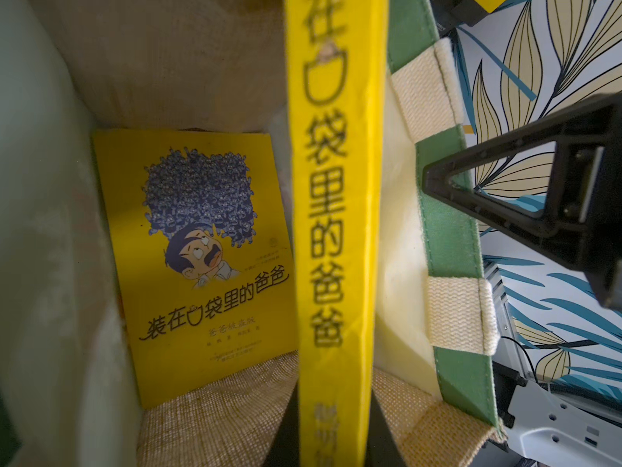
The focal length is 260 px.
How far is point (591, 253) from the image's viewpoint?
0.095m

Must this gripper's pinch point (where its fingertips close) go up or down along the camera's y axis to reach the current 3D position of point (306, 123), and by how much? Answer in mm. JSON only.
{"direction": "up", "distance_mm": 68}

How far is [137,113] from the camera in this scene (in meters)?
0.197

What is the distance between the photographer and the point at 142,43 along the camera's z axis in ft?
0.449

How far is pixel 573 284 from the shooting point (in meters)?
0.453

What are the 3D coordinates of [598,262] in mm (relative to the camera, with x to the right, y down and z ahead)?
(111, 10, 91)

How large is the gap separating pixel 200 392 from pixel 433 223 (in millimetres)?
207

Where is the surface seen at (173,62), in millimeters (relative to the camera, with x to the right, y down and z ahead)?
(-75, -89, 151)

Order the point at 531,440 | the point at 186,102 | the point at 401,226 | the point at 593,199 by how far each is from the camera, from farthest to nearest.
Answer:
the point at 531,440
the point at 186,102
the point at 401,226
the point at 593,199

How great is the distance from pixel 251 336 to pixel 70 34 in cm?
20.4

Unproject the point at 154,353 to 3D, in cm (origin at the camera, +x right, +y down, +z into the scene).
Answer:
(-11.6, 8.4, 20.6)

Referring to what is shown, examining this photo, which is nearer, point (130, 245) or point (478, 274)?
point (478, 274)

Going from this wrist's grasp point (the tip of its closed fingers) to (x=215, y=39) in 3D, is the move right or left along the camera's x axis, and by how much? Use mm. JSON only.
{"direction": "left", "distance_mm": 56}

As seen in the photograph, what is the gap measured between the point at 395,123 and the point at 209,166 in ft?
0.514

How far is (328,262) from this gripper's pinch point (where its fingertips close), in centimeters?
6.4

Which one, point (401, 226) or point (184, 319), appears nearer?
point (401, 226)

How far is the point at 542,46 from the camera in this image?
1.244 ft

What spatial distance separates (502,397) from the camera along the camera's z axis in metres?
0.292

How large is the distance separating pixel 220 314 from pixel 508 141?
0.223 m

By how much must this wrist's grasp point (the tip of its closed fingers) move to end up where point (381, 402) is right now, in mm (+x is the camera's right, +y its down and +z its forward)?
(40, 56, 77)

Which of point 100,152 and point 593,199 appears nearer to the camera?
point 593,199

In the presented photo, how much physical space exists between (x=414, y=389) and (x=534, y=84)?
503mm

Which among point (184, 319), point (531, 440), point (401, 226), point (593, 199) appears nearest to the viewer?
point (593, 199)

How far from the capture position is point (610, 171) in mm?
86

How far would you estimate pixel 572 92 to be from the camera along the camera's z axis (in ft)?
1.208

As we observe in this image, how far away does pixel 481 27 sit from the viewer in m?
0.438

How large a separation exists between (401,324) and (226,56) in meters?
0.185
